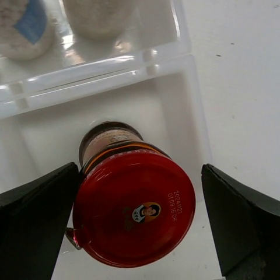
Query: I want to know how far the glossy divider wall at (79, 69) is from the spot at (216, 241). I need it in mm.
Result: 134 millimetres
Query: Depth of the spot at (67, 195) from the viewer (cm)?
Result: 12.9 centimetres
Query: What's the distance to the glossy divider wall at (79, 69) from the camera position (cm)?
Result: 15.5 centimetres
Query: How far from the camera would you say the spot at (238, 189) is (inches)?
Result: 3.8 inches
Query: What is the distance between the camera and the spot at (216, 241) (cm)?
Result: 11.8 centimetres
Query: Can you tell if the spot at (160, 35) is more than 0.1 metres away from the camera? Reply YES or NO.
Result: YES
